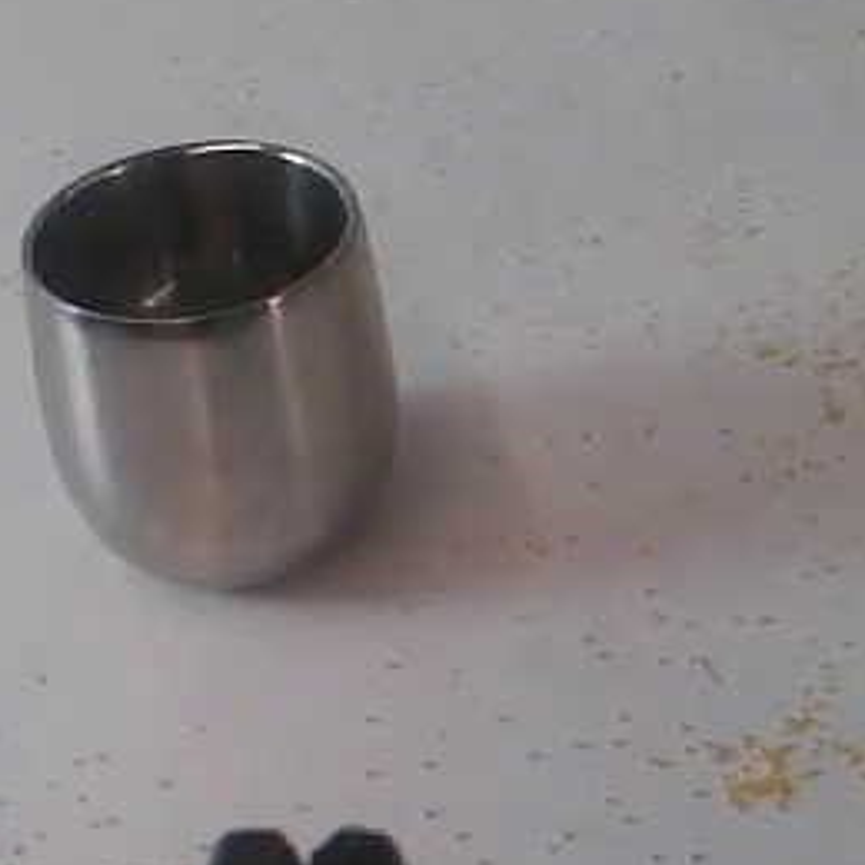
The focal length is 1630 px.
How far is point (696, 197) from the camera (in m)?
0.45
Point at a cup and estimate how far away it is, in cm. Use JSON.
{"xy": [214, 357], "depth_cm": 30.5}
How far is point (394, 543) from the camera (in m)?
0.36
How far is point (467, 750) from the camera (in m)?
0.31
